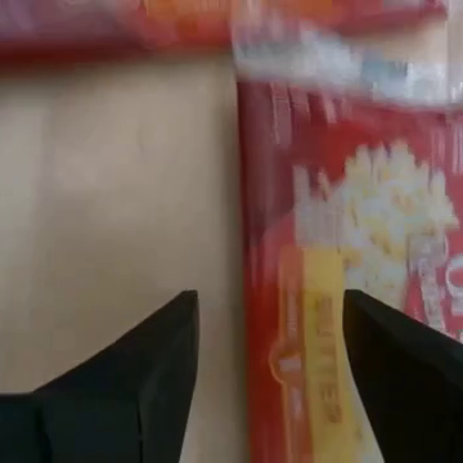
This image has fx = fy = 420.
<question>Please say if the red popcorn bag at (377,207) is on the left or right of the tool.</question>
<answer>right</answer>
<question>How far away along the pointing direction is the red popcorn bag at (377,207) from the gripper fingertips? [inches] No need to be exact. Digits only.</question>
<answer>1</answer>
